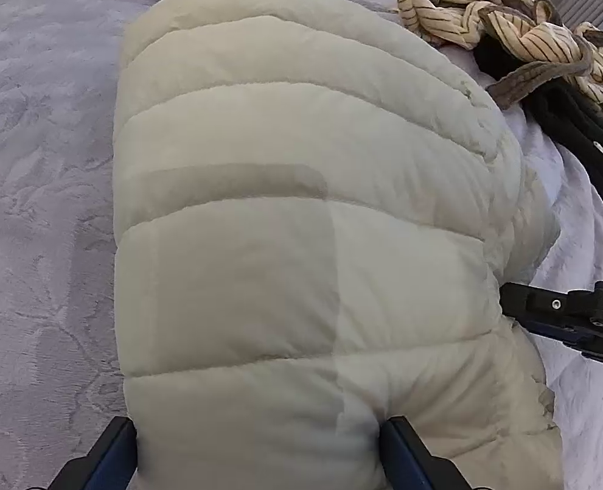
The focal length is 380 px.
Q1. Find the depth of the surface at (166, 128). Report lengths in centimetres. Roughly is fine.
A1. 11 centimetres

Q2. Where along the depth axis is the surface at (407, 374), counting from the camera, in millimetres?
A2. 111 millimetres

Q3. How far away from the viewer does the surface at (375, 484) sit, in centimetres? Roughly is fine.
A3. 10 centimetres

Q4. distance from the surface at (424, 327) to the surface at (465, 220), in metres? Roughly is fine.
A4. 0.05 metres

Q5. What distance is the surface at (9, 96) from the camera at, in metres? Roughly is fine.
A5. 0.18 metres

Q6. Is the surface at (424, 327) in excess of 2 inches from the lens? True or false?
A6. true

